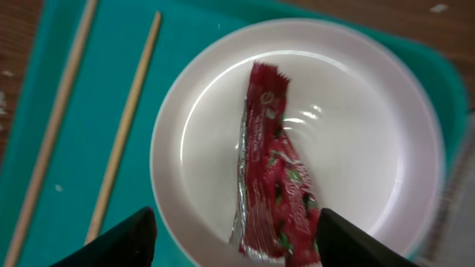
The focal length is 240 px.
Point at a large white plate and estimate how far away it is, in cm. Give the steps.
Location: (361, 123)
Endpoints: (151, 148), (438, 132)
Apparent size = sqrt((438 - 151)^2 + (148 - 132)^2) = 287 px
True size ≈ 18.7 cm
Depth = focal length * true size / apparent size = 240 * 18.7 / 287 = 15.6 cm
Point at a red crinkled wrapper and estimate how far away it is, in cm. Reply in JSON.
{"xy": [274, 229], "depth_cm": 16.5}
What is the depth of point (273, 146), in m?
0.168
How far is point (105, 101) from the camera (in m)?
0.191
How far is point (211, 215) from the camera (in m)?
0.179
